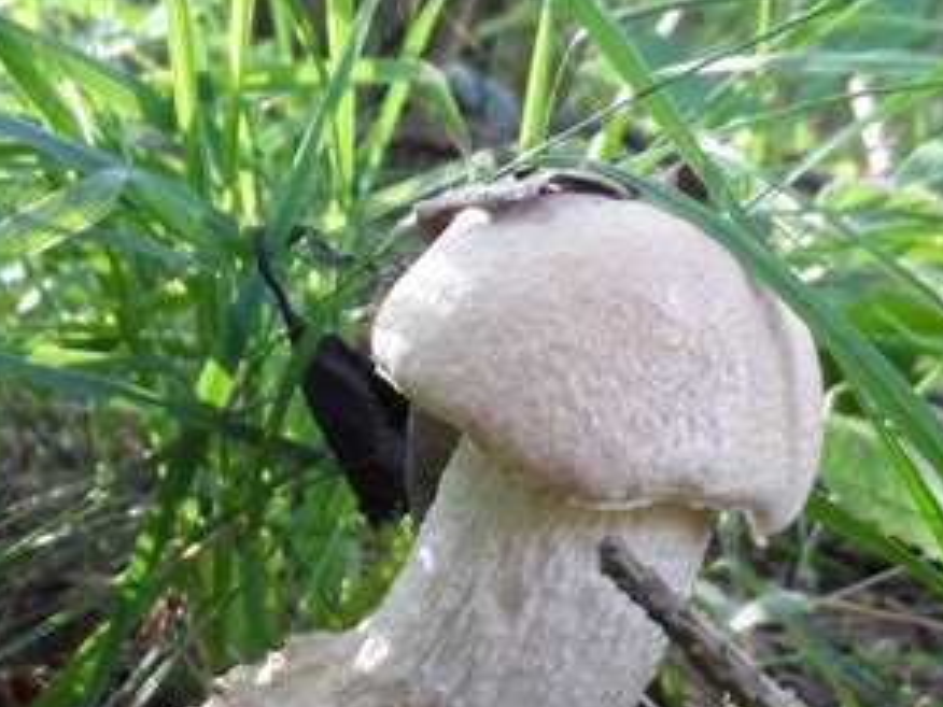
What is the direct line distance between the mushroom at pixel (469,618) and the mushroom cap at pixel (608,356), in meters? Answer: Around 0.045 meters, point to point.
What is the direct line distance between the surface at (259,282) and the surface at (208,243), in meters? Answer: Around 0.011 meters, point to point.
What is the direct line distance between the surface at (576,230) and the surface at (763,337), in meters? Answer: Around 0.030 meters, point to point.
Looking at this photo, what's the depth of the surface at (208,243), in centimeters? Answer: Roughly 34.3 centimeters from the viewpoint.
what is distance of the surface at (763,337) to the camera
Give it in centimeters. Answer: It's 28.9 centimeters away.
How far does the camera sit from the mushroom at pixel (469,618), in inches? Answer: Looks like 11.8 inches.
